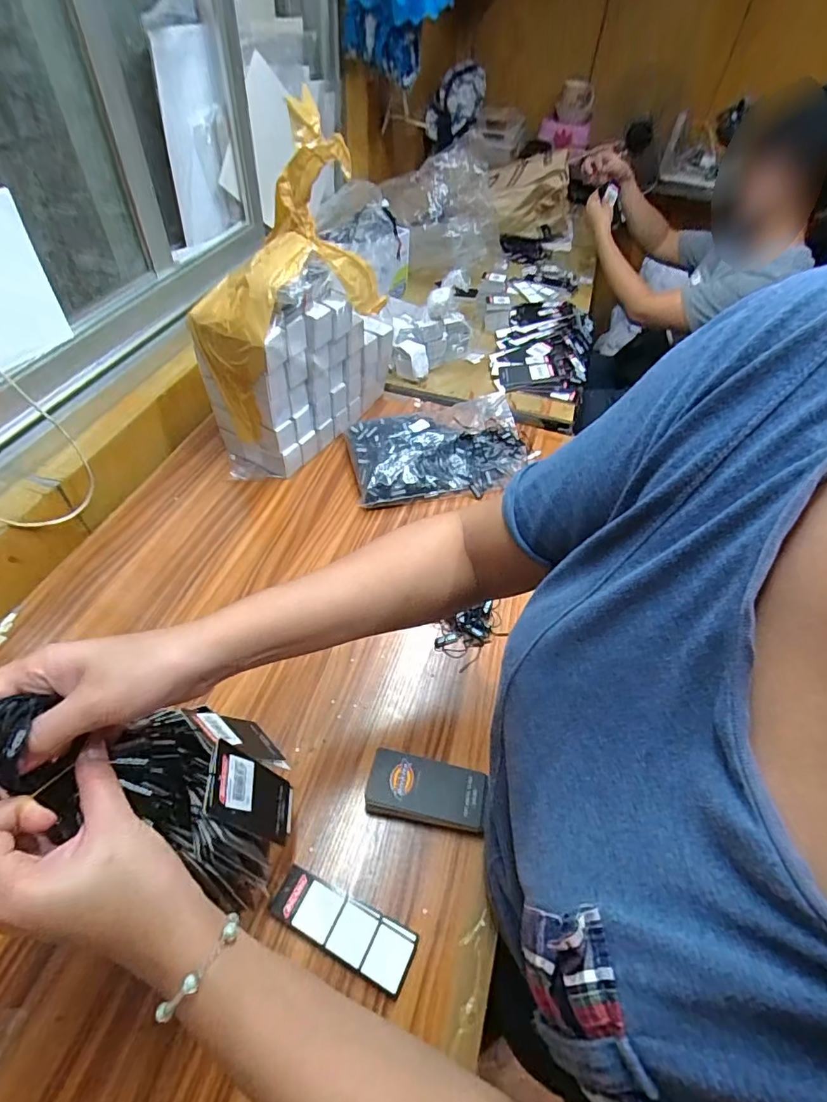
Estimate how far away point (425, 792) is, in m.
0.467
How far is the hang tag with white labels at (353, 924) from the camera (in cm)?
41.5
